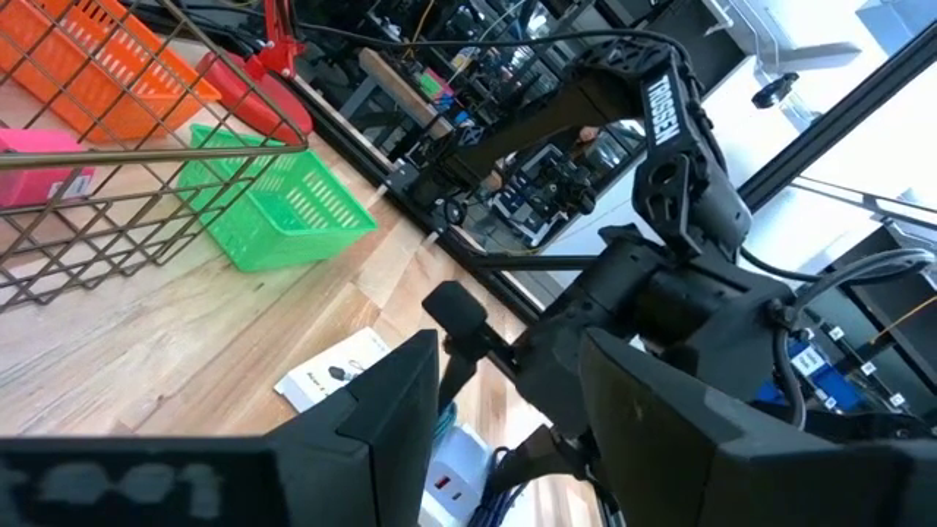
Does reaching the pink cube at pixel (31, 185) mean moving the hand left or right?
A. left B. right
A
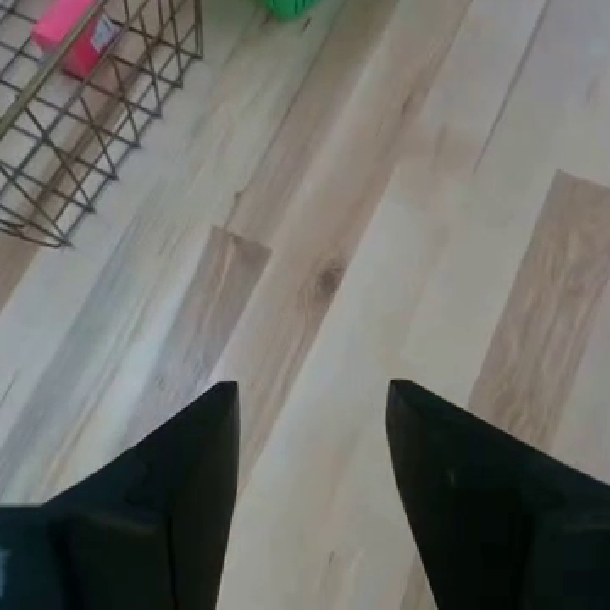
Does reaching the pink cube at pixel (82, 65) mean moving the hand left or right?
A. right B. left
B
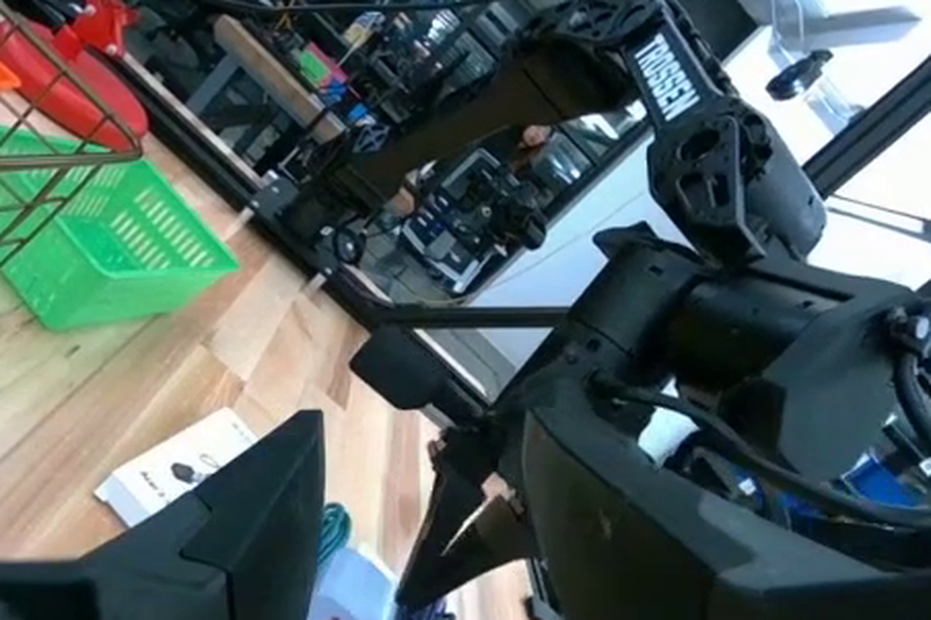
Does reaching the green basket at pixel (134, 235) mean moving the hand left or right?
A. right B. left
B
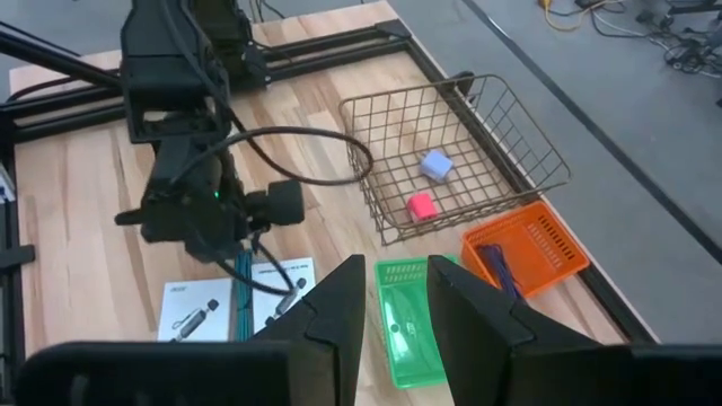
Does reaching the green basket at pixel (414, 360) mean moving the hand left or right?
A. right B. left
A
